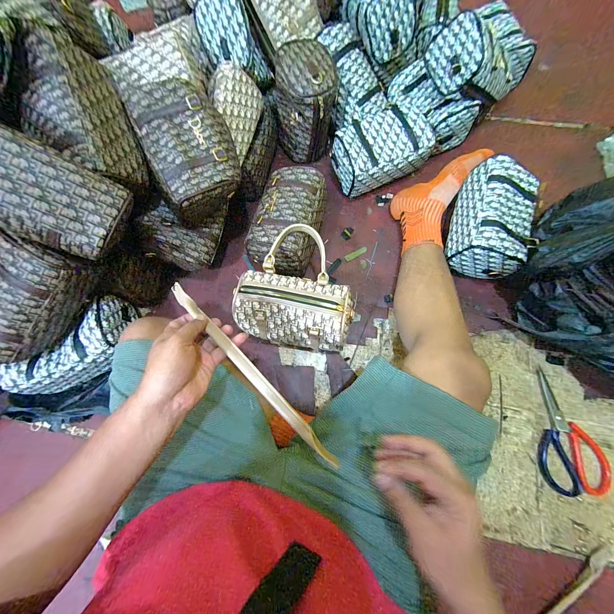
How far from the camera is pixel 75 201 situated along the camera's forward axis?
14.87 inches

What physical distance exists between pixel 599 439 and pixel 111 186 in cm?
96.3

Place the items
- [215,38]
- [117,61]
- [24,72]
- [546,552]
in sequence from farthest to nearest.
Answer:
[215,38], [117,61], [546,552], [24,72]

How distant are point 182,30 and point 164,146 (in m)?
0.437

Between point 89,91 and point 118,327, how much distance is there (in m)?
0.408

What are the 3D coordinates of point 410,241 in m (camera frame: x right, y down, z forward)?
(0.236, -0.150, 0.611)

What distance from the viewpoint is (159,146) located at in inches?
19.31

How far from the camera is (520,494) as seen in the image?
488mm

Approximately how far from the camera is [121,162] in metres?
0.458

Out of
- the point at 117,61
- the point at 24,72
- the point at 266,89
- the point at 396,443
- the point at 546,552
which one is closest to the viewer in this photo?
the point at 396,443

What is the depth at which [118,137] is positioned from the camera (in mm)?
462

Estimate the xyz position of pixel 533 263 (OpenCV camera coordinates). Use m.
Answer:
(0.451, -0.086, 0.534)

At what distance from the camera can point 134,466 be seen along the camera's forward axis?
0.278m

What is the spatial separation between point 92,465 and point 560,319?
2.541 feet

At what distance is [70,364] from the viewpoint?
1.641 ft

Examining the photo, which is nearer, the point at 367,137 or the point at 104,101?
the point at 104,101

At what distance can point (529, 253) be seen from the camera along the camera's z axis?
0.535m

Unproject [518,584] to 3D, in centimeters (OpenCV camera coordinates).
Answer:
(35.1, 46.0, 44.4)

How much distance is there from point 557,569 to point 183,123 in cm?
101.9

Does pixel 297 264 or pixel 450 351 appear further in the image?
pixel 297 264

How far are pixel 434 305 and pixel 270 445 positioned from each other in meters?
0.368

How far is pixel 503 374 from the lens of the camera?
55.7 cm

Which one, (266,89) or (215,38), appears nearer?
(215,38)
